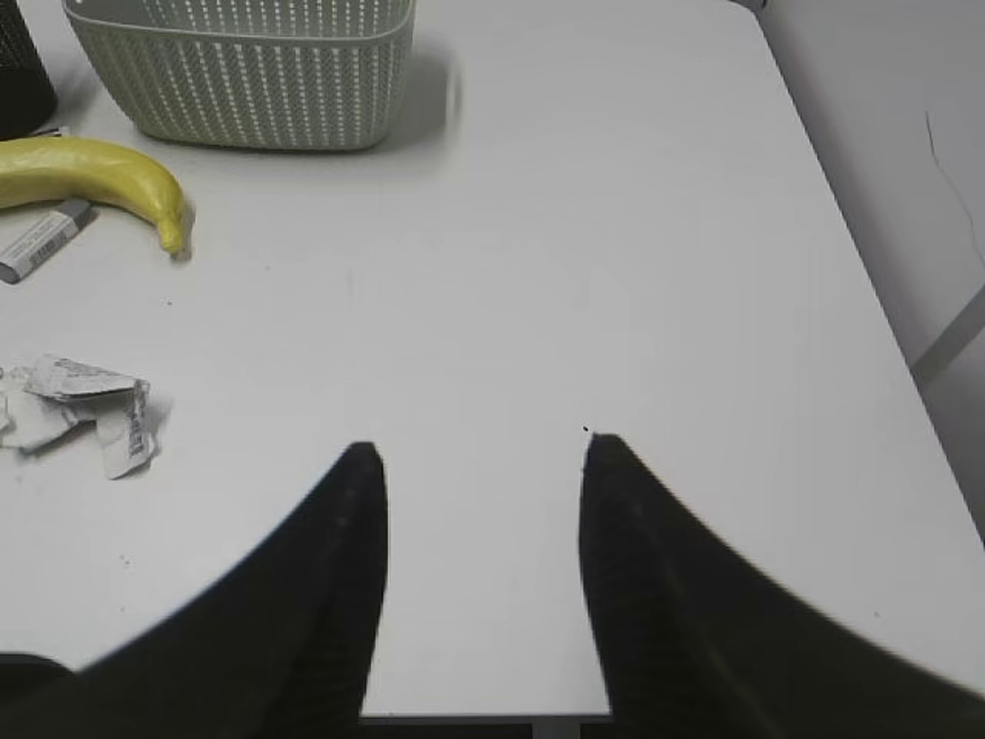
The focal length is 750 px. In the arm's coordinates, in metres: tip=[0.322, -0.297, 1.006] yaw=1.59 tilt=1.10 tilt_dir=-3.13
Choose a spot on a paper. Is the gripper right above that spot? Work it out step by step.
Paper: at (77, 408)
Going straight down, the gripper lands: below the picture
Gap right in the picture ≈ -0.191 m
Gap up in the picture ≈ 0.154 m
Picture right, in the arm's axes = (cos(yaw), sin(yaw)) = (cos(1.59), sin(1.59)) = (-0.019, 1.000)
Picture up, in the arm's axes = (-sin(yaw), cos(yaw)) = (-1.000, -0.019)
Move = gap right × picture right + gap up × picture up = -0.191 × (-0.019, 1.000) + 0.154 × (-1.000, -0.019) = (-0.150, -0.194) m
New position = tip + move = (0.322, -0.297) + (-0.150, -0.194) = (0.172, -0.491) m
Length of the move = √((-0.150)² + (-0.194)²) = 0.245 m
Lined up (within 0.02 m)? 0.245 ≥ 0.02, so no
